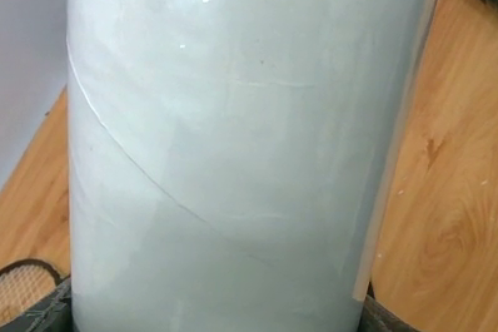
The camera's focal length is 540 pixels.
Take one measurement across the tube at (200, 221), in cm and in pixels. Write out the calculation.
Actual size ≈ 5.4 cm
Endpoints: (70, 221), (379, 221)
Apparent size = 379 - 70 = 309 px
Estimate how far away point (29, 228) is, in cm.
62.3
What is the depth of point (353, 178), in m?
0.083
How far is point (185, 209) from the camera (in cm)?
8.1
